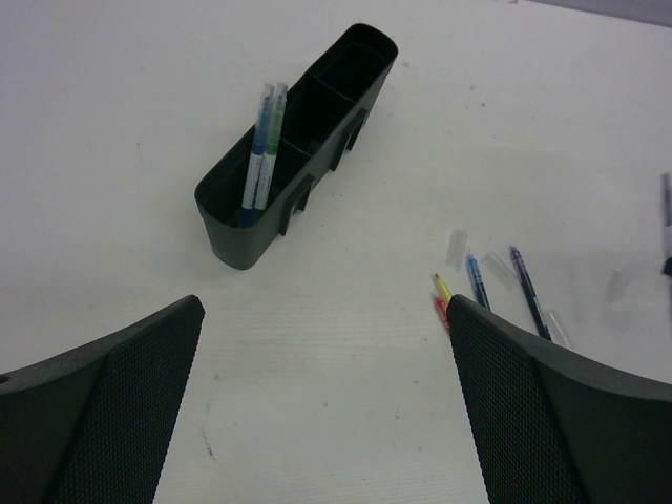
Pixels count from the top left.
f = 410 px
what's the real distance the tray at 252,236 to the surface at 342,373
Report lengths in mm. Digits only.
147

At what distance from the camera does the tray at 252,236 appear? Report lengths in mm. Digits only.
303

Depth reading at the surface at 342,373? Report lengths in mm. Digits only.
360

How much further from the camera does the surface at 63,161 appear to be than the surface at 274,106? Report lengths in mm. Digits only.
74

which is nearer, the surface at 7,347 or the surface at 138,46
surface at 7,347

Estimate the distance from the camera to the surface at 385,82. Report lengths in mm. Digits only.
487

